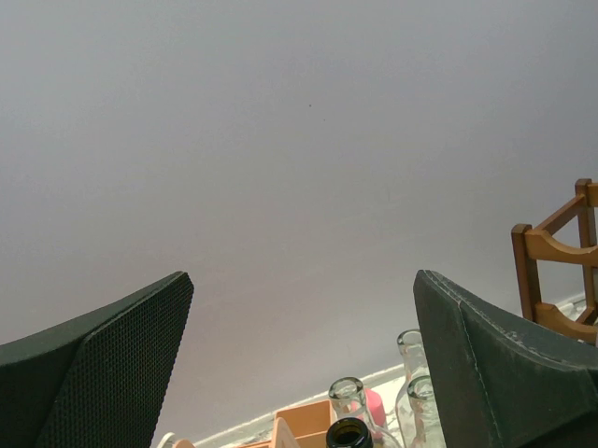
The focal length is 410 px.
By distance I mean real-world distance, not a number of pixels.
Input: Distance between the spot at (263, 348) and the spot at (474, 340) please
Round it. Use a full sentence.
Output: The 3D distance between the spot at (263, 348) and the spot at (474, 340) comes to 64 centimeters.
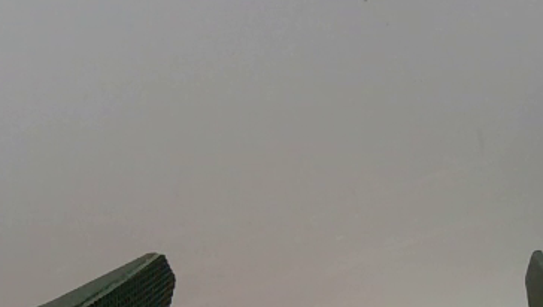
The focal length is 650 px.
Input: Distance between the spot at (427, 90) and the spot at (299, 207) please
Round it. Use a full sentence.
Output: The 3D distance between the spot at (427, 90) and the spot at (299, 207) comes to 18 centimeters.
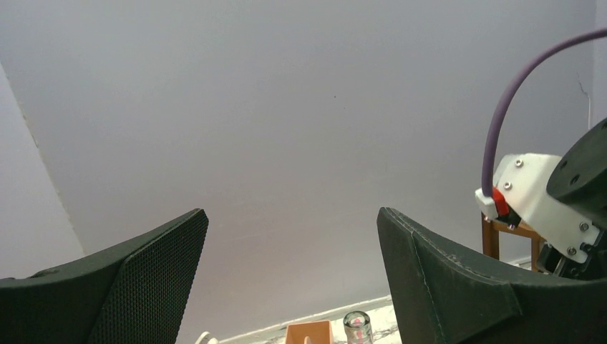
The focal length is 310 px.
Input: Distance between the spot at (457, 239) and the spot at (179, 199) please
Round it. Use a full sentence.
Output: The 3D distance between the spot at (457, 239) and the spot at (179, 199) comes to 65 centimeters.
